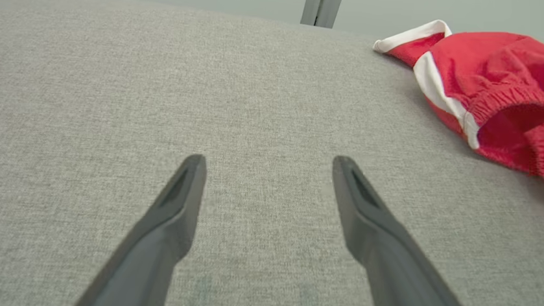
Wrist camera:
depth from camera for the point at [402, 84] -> 305 millimeters.
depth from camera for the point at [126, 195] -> 165 millimeters.
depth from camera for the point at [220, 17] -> 364 millimeters.
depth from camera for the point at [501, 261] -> 183 millimeters.
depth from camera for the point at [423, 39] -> 322 millimeters.
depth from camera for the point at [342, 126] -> 238 millimeters.
